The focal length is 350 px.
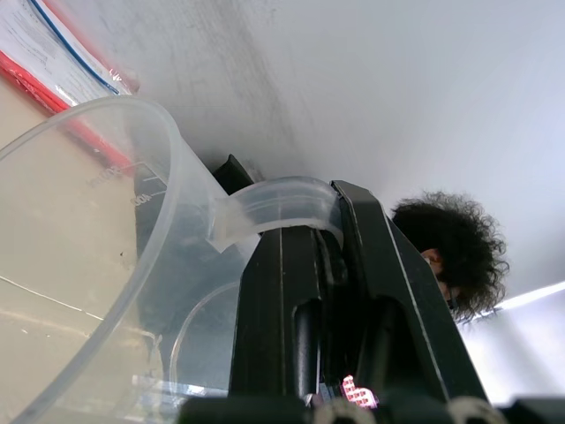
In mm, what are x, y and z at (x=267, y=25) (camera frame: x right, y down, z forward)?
(-27, -333, 624)

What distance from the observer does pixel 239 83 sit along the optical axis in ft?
2.319

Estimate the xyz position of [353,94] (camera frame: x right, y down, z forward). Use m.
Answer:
(0.163, -0.264, 0.793)

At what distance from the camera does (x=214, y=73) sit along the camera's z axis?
67.7 centimetres

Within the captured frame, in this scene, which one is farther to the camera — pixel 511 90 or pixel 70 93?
pixel 511 90

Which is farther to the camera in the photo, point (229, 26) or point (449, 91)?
point (449, 91)

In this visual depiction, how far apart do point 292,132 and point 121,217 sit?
69.8 centimetres

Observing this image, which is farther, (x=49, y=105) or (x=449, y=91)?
(x=449, y=91)

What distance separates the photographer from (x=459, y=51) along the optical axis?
0.775m

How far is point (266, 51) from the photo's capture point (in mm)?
663

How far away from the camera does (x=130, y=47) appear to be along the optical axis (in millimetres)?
590

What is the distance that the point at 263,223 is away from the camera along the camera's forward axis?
7.6 centimetres

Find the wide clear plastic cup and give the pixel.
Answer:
[98,266]

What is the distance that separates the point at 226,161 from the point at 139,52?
272 millimetres

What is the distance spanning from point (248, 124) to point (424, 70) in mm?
423

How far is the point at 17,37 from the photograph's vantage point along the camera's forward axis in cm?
38.7

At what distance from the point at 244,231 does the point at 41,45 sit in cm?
49.3

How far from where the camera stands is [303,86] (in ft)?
2.470
